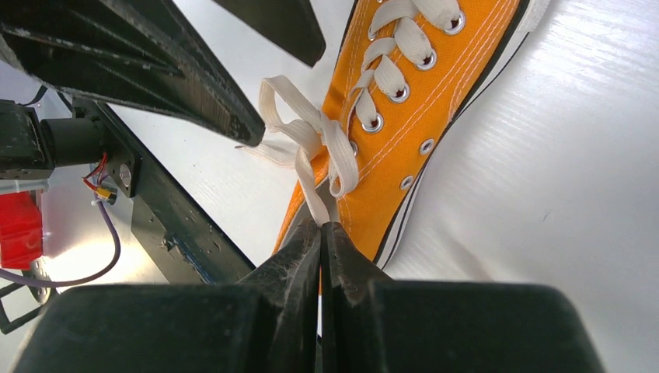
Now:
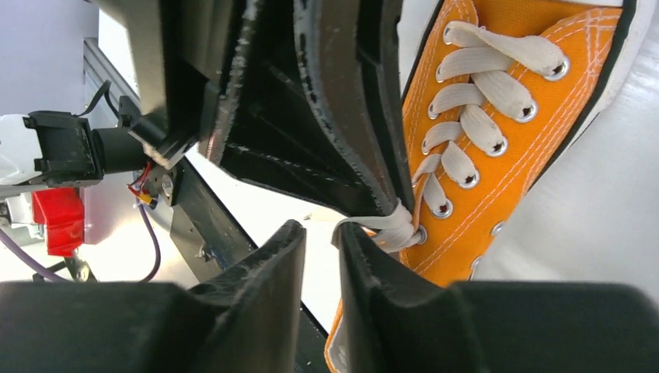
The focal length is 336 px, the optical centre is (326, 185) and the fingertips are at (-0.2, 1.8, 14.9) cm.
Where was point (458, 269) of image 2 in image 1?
[388, 188]
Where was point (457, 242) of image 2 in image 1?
[386, 158]
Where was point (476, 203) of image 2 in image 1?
[406, 119]
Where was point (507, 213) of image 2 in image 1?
[435, 130]
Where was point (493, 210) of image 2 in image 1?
[422, 126]
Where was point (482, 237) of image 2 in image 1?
[411, 154]
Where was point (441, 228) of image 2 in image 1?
[371, 142]
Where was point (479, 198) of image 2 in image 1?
[409, 113]
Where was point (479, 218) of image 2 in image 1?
[408, 134]
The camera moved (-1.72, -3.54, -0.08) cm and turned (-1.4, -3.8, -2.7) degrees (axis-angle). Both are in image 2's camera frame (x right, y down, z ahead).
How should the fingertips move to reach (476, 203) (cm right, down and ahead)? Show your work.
In image 1: (406, 119)
Lens distortion: small
Corrected for the turn = (406, 119) rotated by (1.4, 3.8, 2.7) degrees = (434, 114)
Disparity in y = 114 - 203 = -89 px
Pixels from centre = 114 - 185 = -71 px
Depth = (focal length * move down - pixels from centre * move ahead) / disparity = (336 * (-3.54) - (-71) * (-0.08)) / (-89) = (-1189.44 - 5.68) / (-89) = -1195.12 / (-89) = 13.4 cm
Right of the camera = (x - centre x) * depth / focal length = (476 - 326) * 13.4 / 336 = 6.0 cm
Down from the camera = (y - centre y) * depth / focal length = (203 - 185) * 13.4 / 336 = 0.7 cm
From the fingertips = (right, down, depth) - fingertips = (6.0, 0.7, 13.4) - (-0.2, 1.8, 14.9) = (6.2, -1.1, -1.5) cm
Would closing now pinch that exact spot? no
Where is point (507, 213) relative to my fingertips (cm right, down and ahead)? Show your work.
In image 1: (435, 130)
Lens distortion: small
Corrected for the turn = (435, 130) rotated by (1.4, 3.8, 2.7) degrees = (463, 126)
Disparity in y = 126 - 213 = -87 px
Pixels from centre = 126 - 185 = -59 px
Depth = (focal length * move down - pixels from centre * move ahead) / disparity = (336 * (-3.54) - (-59) * (-0.08)) / (-87) = (-1189.44 - 4.72) / (-87) = -1194.16 / (-87) = 13.7 cm
Right of the camera = (x - centre x) * depth / focal length = (507 - 326) * 13.7 / 336 = 7.4 cm
Down from the camera = (y - centre y) * depth / focal length = (213 - 185) * 13.7 / 336 = 1.1 cm
From the fingertips = (right, down, depth) - fingertips = (7.4, 1.1, 13.7) - (-0.2, 1.8, 14.9) = (7.6, -0.7, -1.2) cm
Would closing now pinch that exact spot? no
